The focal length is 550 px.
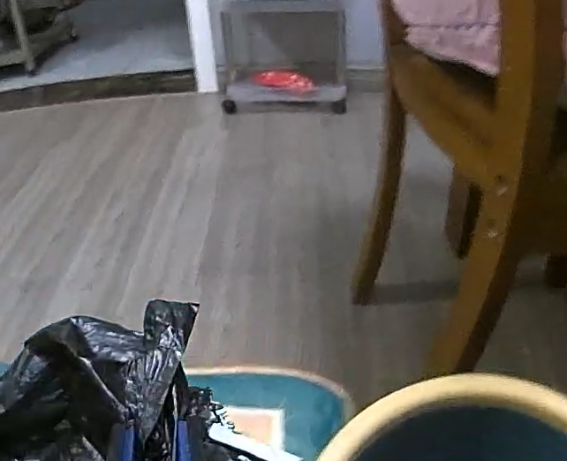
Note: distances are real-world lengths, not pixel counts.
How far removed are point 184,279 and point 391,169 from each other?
0.394 m

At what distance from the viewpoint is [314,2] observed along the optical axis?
134.0 centimetres

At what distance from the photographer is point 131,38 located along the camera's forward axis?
2355 millimetres

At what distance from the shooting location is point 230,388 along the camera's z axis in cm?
40.8

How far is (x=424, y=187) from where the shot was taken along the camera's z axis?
1157 mm

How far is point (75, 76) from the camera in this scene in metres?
1.918

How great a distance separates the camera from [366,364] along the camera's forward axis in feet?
2.451

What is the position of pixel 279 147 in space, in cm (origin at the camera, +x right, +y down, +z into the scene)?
(-0.6, -19.8, 130.5)

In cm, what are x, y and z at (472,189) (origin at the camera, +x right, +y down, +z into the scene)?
(31.8, -7.4, 87.5)

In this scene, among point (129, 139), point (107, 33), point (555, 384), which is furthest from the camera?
point (107, 33)

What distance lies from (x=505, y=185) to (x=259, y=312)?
1.705 feet

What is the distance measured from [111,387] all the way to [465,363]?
415 millimetres

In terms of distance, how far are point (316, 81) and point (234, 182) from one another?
52.3 cm

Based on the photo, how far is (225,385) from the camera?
41.1cm

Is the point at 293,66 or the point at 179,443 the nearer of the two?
the point at 179,443

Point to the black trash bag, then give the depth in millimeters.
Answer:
(69, 393), 131 millimeters

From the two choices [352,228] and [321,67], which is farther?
[321,67]

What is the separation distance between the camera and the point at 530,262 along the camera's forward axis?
942mm
